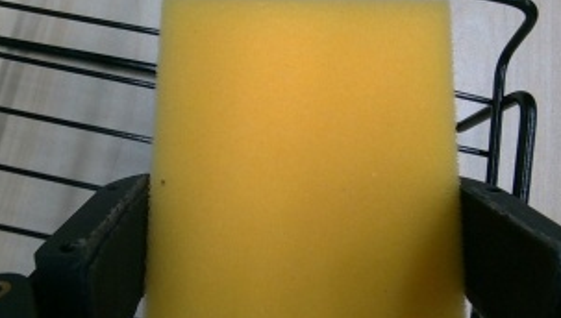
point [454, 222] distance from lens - 3.2 inches.
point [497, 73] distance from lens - 5.2 inches.
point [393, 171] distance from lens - 3.2 inches.
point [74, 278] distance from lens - 2.4 inches.
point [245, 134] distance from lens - 3.1 inches.
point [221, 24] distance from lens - 3.2 inches.
